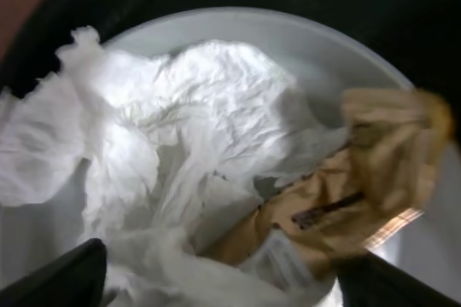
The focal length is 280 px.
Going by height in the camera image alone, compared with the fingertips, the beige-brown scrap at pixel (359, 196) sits higher.
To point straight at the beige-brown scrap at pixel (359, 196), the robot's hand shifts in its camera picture up.
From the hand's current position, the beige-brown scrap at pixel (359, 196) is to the right.
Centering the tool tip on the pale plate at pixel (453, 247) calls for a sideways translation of 8 centimetres to the right.
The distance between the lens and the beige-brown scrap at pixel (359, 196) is 9 centimetres.
